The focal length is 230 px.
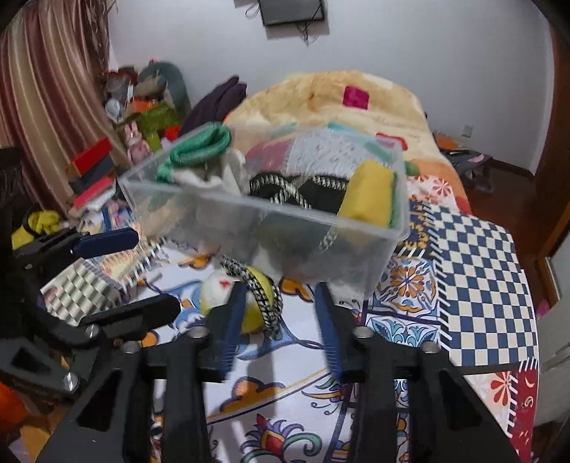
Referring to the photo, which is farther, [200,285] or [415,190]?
[415,190]

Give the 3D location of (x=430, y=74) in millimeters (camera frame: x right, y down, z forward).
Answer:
(960, -1027, 992)

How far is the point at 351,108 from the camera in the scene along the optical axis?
0.61m

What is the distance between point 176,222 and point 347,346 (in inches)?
6.88

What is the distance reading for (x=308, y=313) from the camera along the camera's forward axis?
0.511 ft

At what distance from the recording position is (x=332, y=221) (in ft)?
0.39

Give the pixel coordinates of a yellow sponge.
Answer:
(370, 196)

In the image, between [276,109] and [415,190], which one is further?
[276,109]

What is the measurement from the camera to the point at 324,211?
174 millimetres

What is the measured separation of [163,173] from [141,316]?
133mm

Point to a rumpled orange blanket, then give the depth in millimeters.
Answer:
(322, 92), 644 millimeters

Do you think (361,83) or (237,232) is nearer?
(237,232)

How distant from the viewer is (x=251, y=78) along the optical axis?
136.2 centimetres

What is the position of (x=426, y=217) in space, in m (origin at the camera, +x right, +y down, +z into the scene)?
(0.159, -0.016, 0.222)

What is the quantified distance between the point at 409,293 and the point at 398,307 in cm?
1.7

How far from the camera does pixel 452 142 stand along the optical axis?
1.06 metres

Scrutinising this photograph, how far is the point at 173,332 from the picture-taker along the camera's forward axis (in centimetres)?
14.6

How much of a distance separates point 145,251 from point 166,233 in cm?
3.3

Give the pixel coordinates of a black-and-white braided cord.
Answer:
(259, 288)

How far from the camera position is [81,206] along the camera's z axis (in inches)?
26.04
